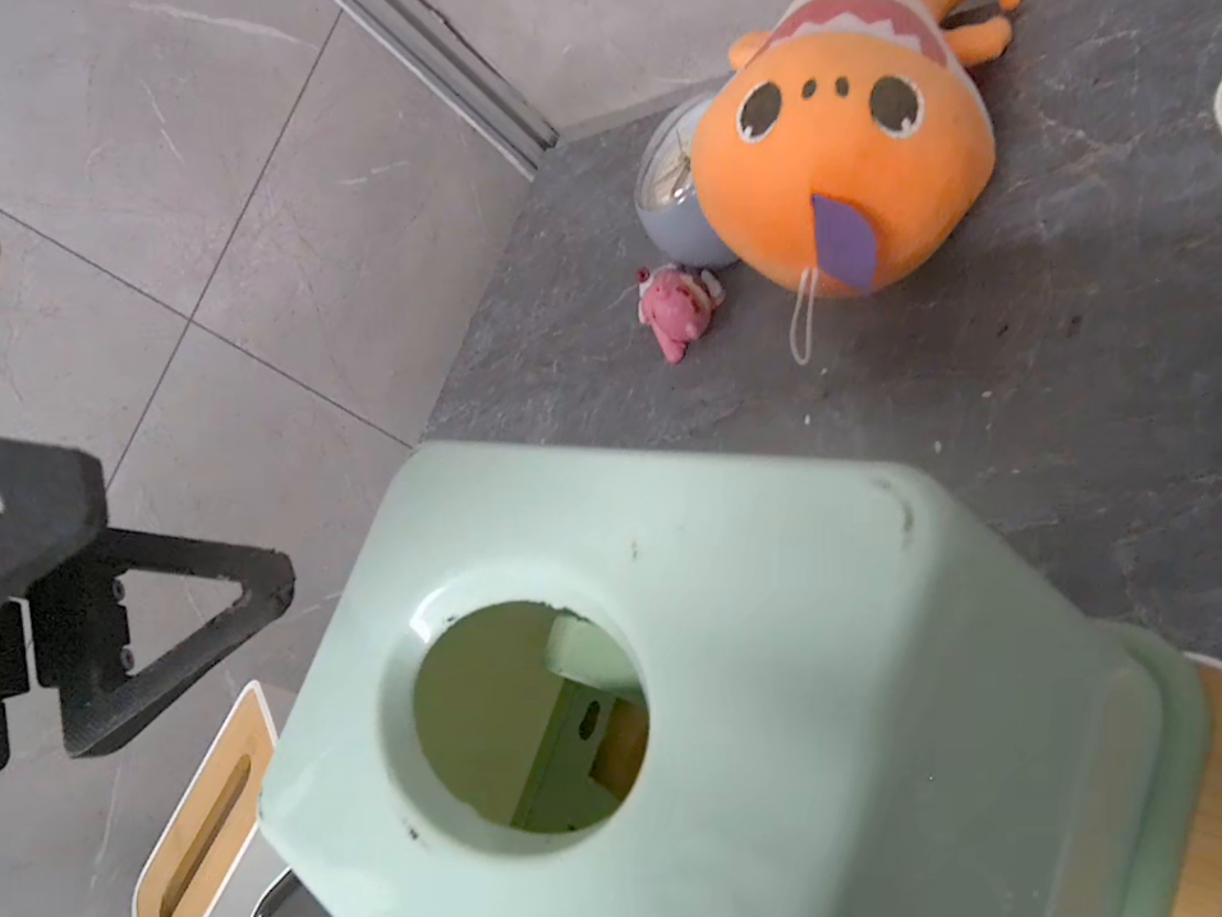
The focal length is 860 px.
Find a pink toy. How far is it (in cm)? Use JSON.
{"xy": [678, 293], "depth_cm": 46.9}
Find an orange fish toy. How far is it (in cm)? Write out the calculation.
Pixel: (848, 143)
Opposite edges: (735, 67), (990, 122)
Span in the image = sqrt((990 - 735)**2 + (122 - 67)**2) = 261 px
Real span ~ 10.8 cm
Distance = focal length * real span / span in the image = 860 * 10.8 / 261 = 35.6 cm
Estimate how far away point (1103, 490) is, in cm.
30.1
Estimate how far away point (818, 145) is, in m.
0.34
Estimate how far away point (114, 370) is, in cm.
62.3
